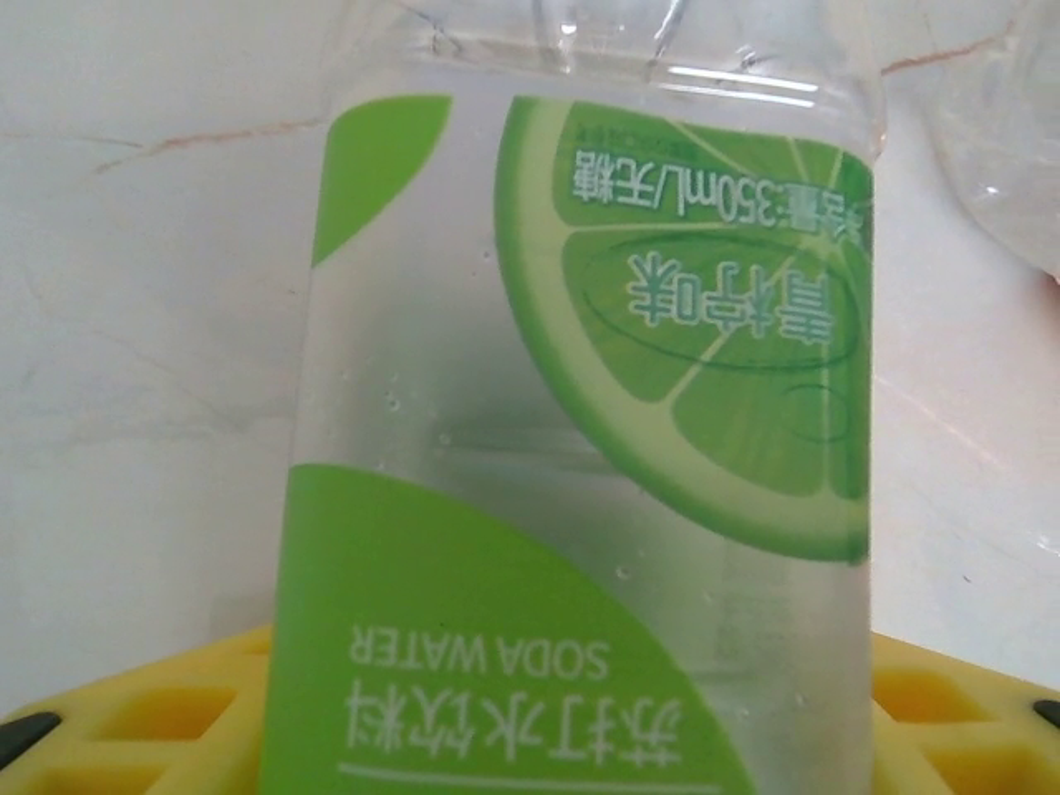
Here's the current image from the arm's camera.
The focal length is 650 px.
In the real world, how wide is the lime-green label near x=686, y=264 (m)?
0.031

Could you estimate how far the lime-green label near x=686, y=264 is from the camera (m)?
0.054

